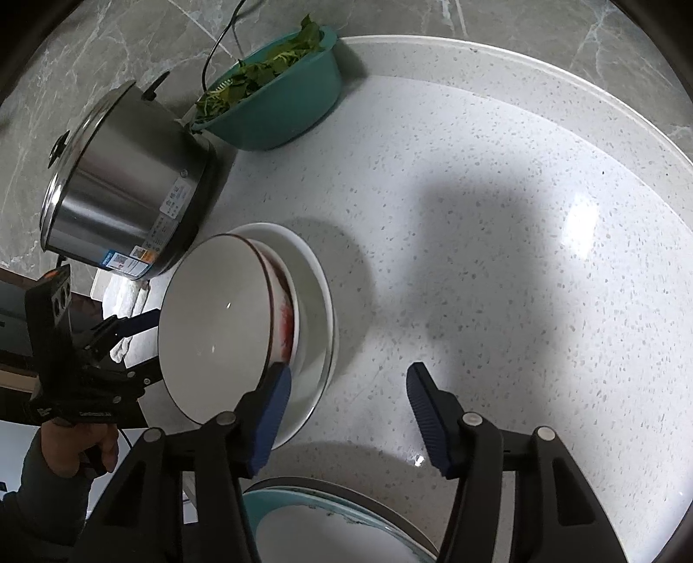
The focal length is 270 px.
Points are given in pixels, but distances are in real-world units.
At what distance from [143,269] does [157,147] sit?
152 millimetres

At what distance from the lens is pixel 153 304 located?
315 mm

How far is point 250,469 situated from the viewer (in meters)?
0.060

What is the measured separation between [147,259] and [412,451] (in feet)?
1.114

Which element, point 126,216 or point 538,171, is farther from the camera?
point 126,216

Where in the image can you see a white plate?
(318, 299)

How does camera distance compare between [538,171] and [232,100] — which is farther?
[232,100]

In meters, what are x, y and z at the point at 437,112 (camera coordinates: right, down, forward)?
(0.088, -0.183, 0.202)

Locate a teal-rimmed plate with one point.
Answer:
(334, 529)

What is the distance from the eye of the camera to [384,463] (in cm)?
16.1

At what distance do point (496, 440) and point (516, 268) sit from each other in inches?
5.25

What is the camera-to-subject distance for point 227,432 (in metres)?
0.067

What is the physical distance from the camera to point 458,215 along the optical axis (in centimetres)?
17.7

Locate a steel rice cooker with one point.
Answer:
(126, 191)

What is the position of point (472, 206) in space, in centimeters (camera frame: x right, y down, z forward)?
(9.4, -7.0, 17.4)

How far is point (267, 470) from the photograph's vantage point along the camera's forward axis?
19.4cm

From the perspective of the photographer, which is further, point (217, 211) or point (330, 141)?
point (217, 211)

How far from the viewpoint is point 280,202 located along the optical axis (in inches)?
9.78

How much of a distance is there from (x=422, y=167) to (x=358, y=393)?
0.186 m

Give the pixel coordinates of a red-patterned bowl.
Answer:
[287, 323]

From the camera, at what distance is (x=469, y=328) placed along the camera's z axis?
0.160 meters
